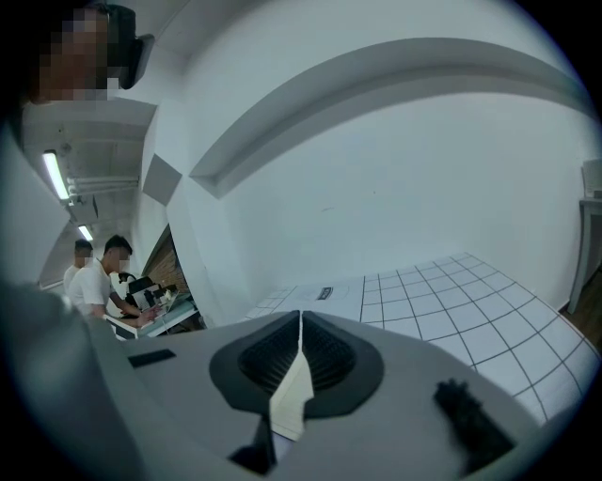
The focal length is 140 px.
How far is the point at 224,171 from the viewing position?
647mm

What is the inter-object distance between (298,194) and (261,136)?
318mm

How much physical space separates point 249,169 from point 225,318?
717mm

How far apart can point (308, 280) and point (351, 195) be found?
0.37 metres

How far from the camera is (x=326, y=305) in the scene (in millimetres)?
396

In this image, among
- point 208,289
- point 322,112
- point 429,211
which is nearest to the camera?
point 429,211

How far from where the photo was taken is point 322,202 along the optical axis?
19.39 inches

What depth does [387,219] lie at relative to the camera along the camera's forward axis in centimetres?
42.1

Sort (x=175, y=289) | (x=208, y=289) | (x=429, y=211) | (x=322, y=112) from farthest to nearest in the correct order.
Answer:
1. (x=175, y=289)
2. (x=208, y=289)
3. (x=322, y=112)
4. (x=429, y=211)

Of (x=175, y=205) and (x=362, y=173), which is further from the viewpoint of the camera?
(x=175, y=205)

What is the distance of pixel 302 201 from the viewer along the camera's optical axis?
520 millimetres

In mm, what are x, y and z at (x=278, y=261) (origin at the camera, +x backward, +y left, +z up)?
(-623, 110, -100)

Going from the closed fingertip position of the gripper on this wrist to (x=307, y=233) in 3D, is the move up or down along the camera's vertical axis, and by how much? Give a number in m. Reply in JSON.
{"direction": "up", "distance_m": 0.075}

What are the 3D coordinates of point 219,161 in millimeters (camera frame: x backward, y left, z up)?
(-572, 401, 374)

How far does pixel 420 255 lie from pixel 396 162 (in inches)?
12.39

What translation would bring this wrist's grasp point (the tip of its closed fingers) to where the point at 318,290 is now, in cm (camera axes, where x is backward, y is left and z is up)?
(-40.1, -6.2, -13.9)

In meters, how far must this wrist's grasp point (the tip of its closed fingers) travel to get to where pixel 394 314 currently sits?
0.28

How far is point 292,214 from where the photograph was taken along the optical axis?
0.55 m

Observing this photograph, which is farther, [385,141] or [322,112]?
[322,112]

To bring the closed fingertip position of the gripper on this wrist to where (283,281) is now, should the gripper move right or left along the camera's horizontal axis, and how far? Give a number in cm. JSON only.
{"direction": "left", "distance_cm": 8.5}

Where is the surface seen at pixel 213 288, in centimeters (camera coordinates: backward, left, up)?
(-58.1, 41.8, -23.3)

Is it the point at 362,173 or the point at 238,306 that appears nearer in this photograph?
the point at 362,173

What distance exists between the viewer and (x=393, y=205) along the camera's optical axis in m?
0.40

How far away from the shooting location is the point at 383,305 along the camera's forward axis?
30.6cm

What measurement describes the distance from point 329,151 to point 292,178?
0.549 ft

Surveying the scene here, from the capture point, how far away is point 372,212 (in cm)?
43.4

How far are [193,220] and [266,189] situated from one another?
1.250 ft
